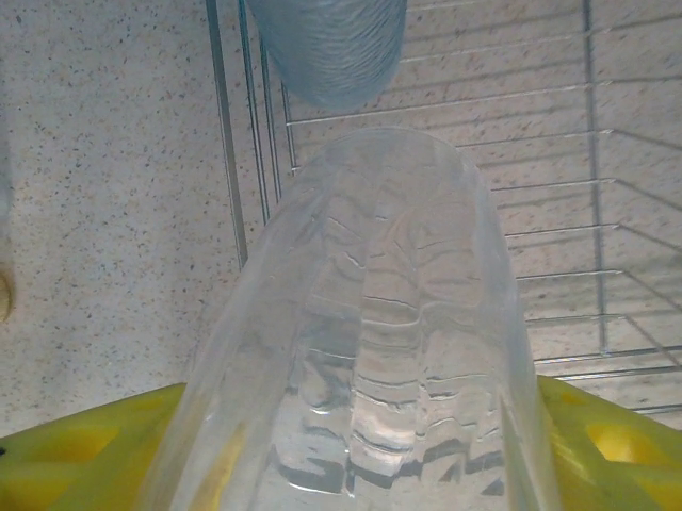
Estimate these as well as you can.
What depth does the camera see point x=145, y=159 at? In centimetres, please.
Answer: 30.4
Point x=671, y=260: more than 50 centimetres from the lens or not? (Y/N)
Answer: N
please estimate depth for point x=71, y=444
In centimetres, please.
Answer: 6.7
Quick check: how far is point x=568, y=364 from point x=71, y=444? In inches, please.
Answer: 12.7
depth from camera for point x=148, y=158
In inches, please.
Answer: 12.0
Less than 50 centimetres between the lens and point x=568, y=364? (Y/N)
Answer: Y
